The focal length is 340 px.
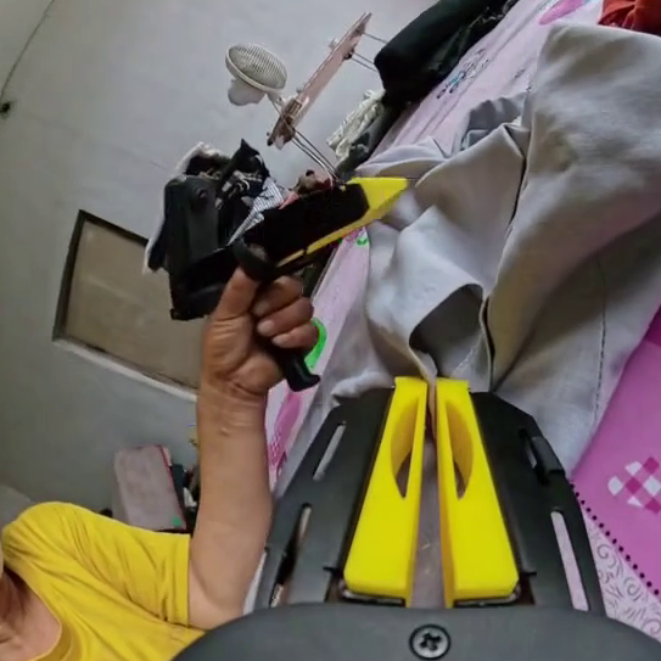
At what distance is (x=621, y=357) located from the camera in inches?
3.35

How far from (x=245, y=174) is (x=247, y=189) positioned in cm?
5.8

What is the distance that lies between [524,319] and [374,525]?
0.09 meters

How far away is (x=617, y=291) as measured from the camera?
8.9 centimetres

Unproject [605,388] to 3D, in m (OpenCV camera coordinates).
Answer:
(0.090, 0.017, 0.086)

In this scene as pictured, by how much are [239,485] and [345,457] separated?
0.24 metres

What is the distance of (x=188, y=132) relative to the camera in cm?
170.2

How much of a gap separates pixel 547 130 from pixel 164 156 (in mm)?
2137

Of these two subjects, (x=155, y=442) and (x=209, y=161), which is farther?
(x=155, y=442)

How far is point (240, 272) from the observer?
22.5 cm

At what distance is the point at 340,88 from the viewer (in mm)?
1605

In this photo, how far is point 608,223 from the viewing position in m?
0.08

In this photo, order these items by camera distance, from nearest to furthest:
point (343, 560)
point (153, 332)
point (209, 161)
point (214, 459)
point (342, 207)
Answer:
point (343, 560) < point (342, 207) < point (214, 459) < point (209, 161) < point (153, 332)

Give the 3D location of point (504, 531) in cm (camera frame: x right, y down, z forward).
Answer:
(3.4, 4.1, 5.6)

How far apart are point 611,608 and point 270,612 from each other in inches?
4.06

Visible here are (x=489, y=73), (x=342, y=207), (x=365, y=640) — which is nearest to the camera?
(x=365, y=640)

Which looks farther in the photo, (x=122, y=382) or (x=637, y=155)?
(x=122, y=382)

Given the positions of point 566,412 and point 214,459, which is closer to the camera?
point 566,412

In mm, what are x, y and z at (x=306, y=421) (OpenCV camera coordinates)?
(-29, 96, 363)

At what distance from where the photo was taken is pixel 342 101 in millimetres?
1637

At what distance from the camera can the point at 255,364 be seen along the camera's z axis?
25.7cm

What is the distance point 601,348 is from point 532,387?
2.9 centimetres

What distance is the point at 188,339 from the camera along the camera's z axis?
2.18 m
